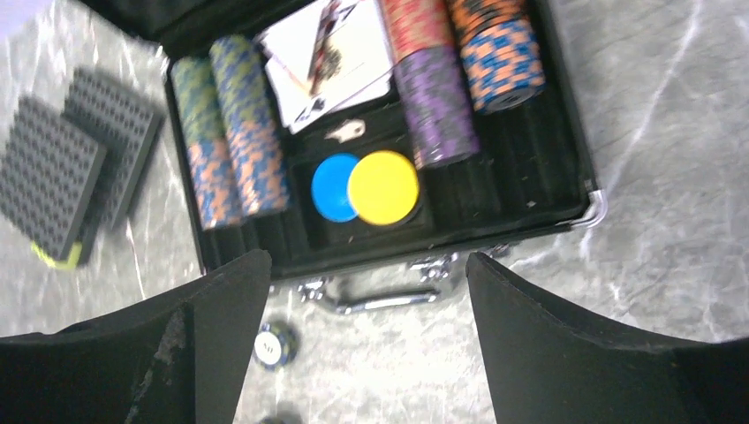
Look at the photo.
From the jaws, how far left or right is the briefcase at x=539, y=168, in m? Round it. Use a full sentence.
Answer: Centering the tool tip on the briefcase at x=539, y=168 calls for a sideways translation of 0.10 m right.
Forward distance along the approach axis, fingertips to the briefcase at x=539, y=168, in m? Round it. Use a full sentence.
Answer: The approach depth from the fingertips to the briefcase at x=539, y=168 is about 0.09 m.
